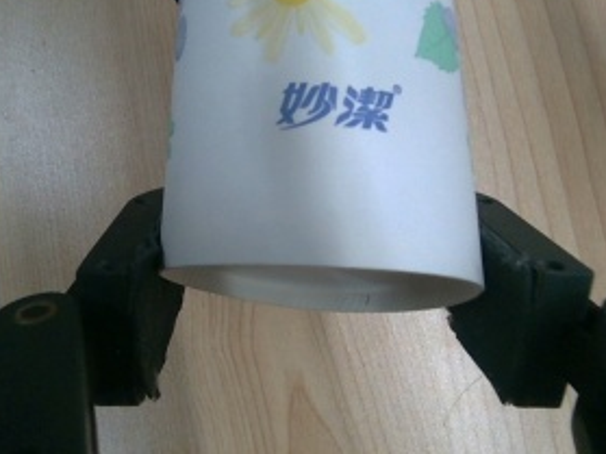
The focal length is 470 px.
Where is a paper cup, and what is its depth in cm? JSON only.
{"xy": [320, 220], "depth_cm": 6.0}
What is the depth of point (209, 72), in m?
0.069
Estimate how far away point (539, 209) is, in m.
0.172
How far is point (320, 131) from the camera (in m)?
0.062
